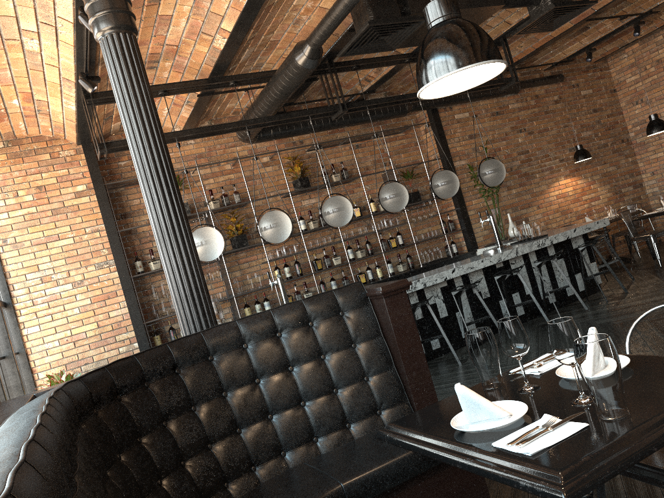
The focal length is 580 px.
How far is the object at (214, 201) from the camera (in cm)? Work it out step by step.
Opposite edges: (211, 189), (212, 209)
True size ~ 27.1 cm
Apparent size = sqrt((212 - 211)**2 + (209 - 189)**2) = 20 px
Distance = focal length * true size / apparent size = 580 * 27.1 / 20 = 785.9 cm
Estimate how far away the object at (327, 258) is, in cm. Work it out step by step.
Opposite edges: (322, 248), (330, 268)
True size ~ 29.6 cm
Apparent size = sqrt((330 - 322)**2 + (268 - 248)**2) = 22 px
Distance = focal length * true size / apparent size = 580 * 29.6 / 22 = 780.4 cm
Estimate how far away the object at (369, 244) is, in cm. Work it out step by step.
Opposite edges: (366, 236), (371, 255)
True size ~ 29.1 cm
Apparent size = sqrt((371 - 366)**2 + (255 - 236)**2) = 20 px
Distance = focal length * true size / apparent size = 580 * 29.1 / 20 = 843.9 cm
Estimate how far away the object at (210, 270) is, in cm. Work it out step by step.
Opposite edges: (210, 262), (210, 279)
True size ~ 21.8 cm
Apparent size = 279 - 262 = 17 px
Distance = focal length * true size / apparent size = 580 * 21.8 / 17 = 743.8 cm
